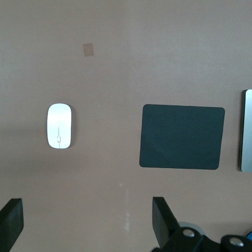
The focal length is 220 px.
Q: Give the horizontal offset in the image from the fingertips to the white oval mouse near (59,126). Reply in plain English.
A: I'd say 3.7 in left.
Q: Looking down the gripper's axis, how far ahead of the tips is the white oval mouse near (59,126)? Reply in plain English.
A: About 14.7 in, forward only.
Q: Relative to the claw's center line in the wrist camera, how far up or down is the white oval mouse near (59,126)? Reply in plain English.
A: Target offset 0.4 in up.
